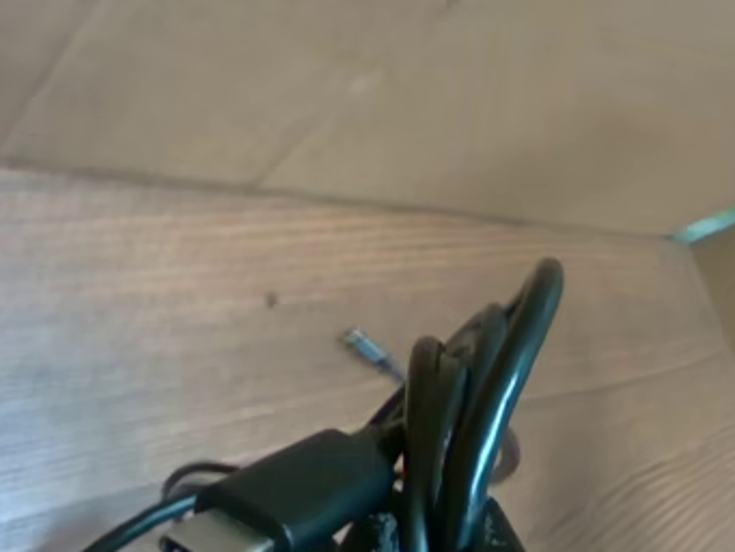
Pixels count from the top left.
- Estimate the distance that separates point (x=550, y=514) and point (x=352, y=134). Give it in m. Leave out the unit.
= 0.315
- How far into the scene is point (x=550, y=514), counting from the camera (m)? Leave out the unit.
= 0.515
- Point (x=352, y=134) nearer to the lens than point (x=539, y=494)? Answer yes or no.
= Yes
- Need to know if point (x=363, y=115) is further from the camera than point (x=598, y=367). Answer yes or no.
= No
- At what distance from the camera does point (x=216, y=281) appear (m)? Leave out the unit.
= 0.406
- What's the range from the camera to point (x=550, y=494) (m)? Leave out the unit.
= 0.522
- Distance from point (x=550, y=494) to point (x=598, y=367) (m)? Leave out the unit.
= 0.167
